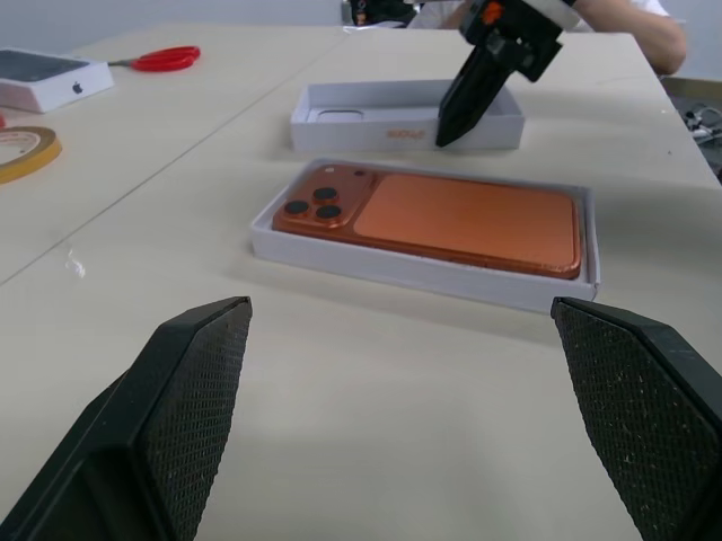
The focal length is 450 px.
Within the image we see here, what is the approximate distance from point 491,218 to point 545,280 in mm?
48

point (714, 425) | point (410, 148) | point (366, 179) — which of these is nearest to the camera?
point (714, 425)

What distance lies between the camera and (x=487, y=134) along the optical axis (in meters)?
0.340

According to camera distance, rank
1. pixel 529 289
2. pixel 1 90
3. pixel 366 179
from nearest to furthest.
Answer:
pixel 529 289, pixel 366 179, pixel 1 90

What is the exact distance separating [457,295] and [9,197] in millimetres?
332

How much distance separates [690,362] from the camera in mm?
67

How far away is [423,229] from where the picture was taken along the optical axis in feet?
0.746

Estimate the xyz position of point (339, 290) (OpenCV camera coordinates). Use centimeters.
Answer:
(-1.1, 0.9, 22.8)

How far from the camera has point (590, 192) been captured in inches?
10.24

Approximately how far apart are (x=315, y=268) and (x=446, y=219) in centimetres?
7.4

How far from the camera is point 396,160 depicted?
33.8 centimetres

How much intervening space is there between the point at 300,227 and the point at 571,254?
135 millimetres

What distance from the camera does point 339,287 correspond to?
0.229 metres

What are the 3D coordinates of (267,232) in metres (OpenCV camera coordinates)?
(-0.050, -0.021, 0.238)

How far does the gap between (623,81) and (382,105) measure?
258 millimetres

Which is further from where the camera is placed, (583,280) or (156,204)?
(156,204)

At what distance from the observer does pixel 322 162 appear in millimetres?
298

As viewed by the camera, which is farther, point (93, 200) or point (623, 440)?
point (93, 200)

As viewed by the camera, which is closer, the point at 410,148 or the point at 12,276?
the point at 12,276

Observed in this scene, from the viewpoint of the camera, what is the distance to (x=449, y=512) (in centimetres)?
13.5

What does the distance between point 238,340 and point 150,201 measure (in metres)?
0.250

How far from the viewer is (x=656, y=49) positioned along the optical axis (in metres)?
0.815

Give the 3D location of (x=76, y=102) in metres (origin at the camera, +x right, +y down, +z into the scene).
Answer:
(-0.317, -0.189, 0.487)
